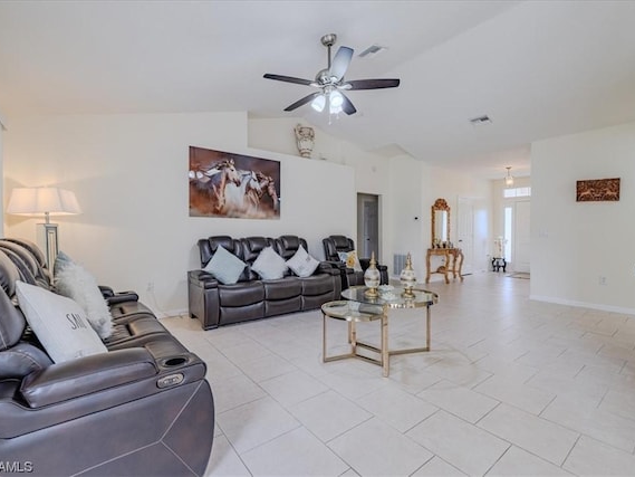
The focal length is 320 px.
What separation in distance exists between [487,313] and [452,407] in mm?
2756

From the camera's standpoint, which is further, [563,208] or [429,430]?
[563,208]

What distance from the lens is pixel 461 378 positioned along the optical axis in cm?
247

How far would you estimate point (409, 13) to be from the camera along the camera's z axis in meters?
2.95

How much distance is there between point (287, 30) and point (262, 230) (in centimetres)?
291

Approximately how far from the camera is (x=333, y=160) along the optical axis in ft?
20.9

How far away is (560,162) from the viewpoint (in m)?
5.05

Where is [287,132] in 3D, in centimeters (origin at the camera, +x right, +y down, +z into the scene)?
(-54, -189, 572)

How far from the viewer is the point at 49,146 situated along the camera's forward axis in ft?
11.8

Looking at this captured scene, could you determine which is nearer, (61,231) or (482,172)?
(61,231)

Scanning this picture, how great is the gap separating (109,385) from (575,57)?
487cm

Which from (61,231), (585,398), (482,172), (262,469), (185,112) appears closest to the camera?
(262,469)

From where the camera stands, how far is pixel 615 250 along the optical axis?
4.57 m

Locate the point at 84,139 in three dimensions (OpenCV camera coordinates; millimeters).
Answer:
(-2737, -1166, 3750)

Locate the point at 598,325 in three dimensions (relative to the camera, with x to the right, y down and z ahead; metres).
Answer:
(3.37, 1.04, 3.86)

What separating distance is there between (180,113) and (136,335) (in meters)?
3.30

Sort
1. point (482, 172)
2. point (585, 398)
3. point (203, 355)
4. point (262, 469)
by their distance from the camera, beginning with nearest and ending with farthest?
point (262, 469), point (585, 398), point (203, 355), point (482, 172)

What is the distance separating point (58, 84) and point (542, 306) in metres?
6.55

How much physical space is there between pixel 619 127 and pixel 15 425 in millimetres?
6622

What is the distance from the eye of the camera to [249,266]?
4.49 meters

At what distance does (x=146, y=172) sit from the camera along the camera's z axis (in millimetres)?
4101

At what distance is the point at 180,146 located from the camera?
434cm

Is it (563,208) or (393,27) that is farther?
(563,208)
